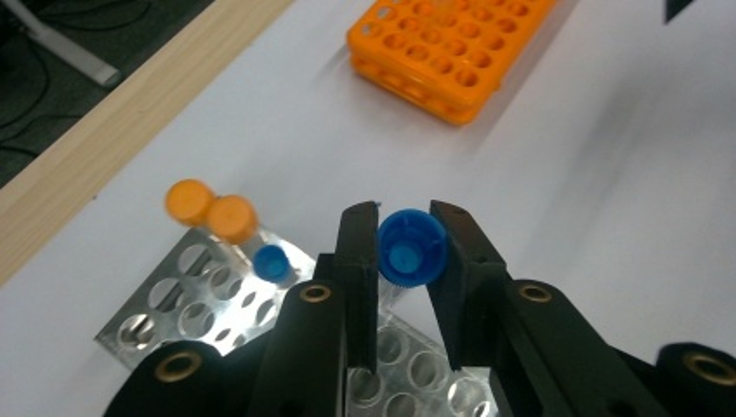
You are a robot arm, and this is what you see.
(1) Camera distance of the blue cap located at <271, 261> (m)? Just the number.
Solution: 0.162
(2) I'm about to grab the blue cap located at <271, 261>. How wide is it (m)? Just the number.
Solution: 0.014
